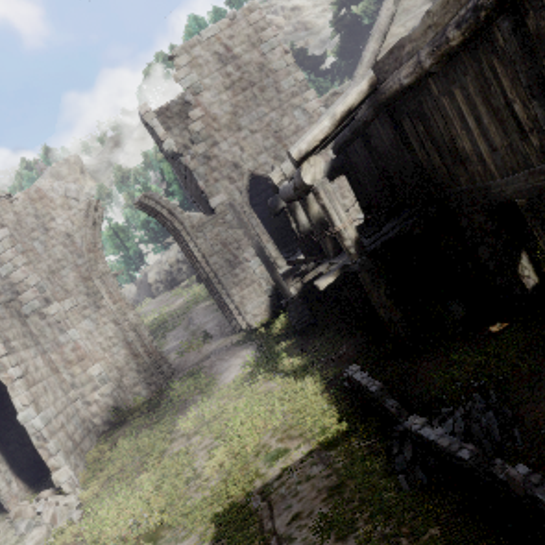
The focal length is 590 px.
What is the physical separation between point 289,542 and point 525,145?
6.79 metres

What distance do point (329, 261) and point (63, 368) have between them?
12.7 m

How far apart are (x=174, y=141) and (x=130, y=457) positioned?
16.7 metres

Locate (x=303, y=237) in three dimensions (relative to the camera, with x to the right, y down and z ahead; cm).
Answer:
(85, -98, 1694)

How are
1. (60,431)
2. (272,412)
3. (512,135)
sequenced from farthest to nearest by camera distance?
(60,431)
(272,412)
(512,135)

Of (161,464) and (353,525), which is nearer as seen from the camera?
(353,525)

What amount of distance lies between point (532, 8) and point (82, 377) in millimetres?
19663

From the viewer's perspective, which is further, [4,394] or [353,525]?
[4,394]

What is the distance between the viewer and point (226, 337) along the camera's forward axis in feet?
80.2

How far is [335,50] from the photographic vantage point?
195 ft

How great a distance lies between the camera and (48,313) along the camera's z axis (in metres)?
22.2

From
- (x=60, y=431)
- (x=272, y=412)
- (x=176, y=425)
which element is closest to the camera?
(x=272, y=412)

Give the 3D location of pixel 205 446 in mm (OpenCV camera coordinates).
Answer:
(-1672, 4299, 14402)

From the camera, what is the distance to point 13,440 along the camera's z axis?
22.0 m

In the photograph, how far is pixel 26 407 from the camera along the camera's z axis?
1741 centimetres

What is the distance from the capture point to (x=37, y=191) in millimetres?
22807

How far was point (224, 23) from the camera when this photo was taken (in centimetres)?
2404

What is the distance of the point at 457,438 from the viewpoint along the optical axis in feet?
27.4

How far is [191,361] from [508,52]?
18432 millimetres

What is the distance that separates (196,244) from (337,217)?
1180 cm

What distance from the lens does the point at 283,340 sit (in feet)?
64.6

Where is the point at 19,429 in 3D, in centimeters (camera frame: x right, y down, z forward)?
(-967, 599, 2199)

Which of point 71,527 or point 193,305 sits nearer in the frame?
point 71,527
